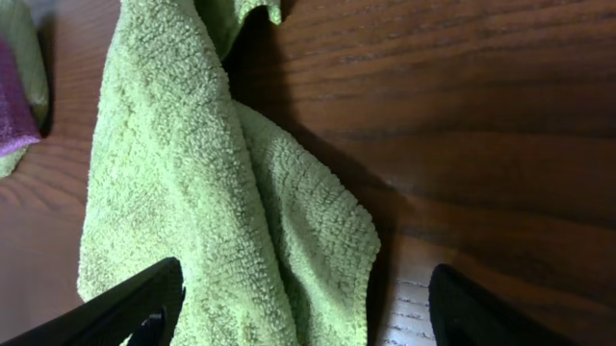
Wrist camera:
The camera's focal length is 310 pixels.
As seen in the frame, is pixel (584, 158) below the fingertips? No
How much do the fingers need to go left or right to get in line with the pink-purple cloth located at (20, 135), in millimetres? Left by 257 millimetres
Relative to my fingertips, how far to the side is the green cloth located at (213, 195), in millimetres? Left by 37 millimetres
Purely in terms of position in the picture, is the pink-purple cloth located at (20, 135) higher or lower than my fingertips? Higher
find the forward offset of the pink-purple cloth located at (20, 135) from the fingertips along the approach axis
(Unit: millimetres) Approx. 193 millimetres
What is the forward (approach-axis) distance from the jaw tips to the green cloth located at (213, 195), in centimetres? Approx. 3.7 centimetres
